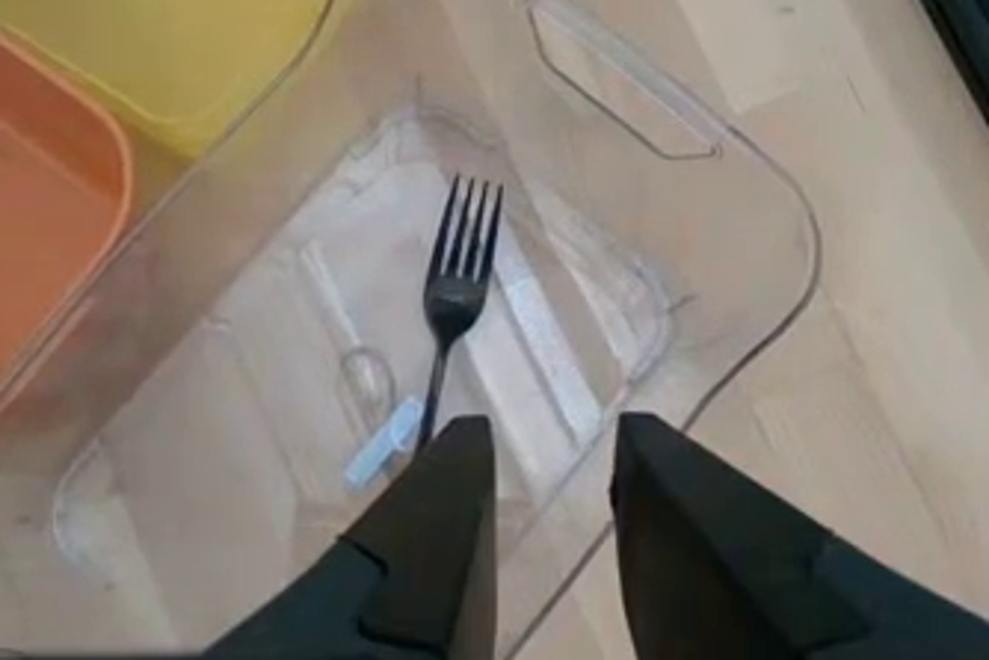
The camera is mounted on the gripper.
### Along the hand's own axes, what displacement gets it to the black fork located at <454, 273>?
left by 12 millimeters, down by 58 millimeters and forward by 264 millimeters

